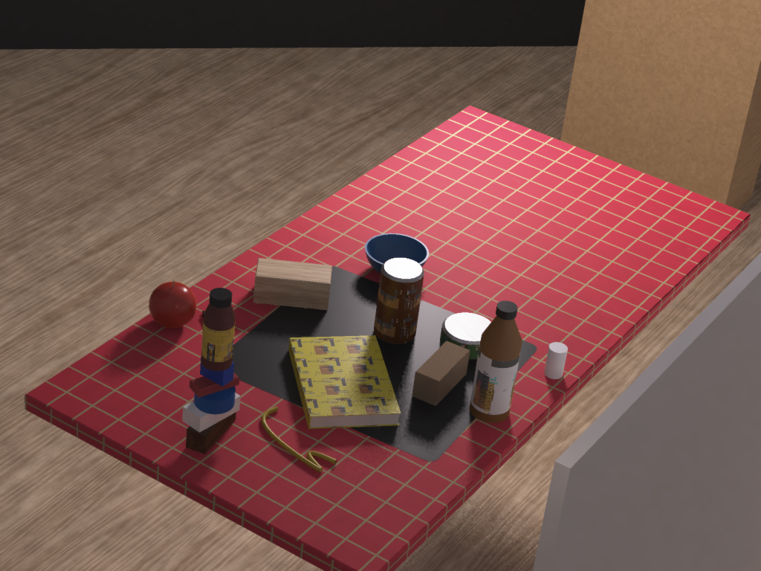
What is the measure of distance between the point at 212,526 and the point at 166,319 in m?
1.028

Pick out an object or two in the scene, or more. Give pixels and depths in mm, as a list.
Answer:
- can (464, 331): 2670 mm

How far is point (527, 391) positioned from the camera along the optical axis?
8.585 ft

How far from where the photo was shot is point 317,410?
2.487 meters

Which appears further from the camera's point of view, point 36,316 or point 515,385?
point 36,316

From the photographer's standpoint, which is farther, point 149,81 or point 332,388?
point 149,81

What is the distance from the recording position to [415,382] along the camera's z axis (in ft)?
8.396

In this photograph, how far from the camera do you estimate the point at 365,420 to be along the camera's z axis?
2498 mm

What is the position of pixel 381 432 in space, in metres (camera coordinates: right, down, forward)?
(0.002, 0.211, 2.495)

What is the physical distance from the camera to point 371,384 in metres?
2.551

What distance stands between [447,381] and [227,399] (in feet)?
1.170

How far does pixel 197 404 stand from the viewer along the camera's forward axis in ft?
7.880

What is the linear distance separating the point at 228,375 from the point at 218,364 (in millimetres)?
35

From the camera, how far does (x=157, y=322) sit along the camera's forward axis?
2639mm

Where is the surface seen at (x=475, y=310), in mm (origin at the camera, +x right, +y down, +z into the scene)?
(152, 40, 2787)

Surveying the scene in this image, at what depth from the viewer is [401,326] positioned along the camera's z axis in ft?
8.727

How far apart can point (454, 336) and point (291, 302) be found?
270 mm

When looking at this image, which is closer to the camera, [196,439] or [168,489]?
[196,439]
